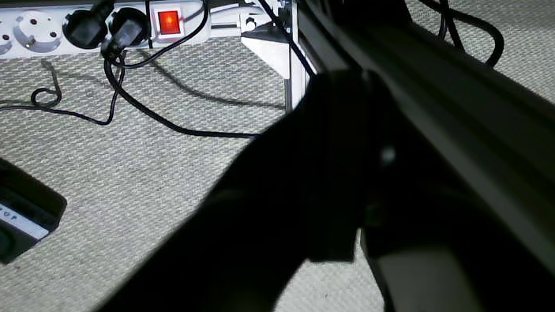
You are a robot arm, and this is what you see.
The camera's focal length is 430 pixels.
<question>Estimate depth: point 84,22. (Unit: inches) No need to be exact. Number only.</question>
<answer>18</answer>
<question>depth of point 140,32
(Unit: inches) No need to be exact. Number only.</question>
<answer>19</answer>
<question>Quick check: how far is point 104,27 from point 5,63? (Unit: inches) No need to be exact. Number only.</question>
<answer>5</answer>
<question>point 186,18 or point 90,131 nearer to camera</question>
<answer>point 186,18</answer>
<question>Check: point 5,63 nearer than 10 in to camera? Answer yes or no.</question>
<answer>no</answer>
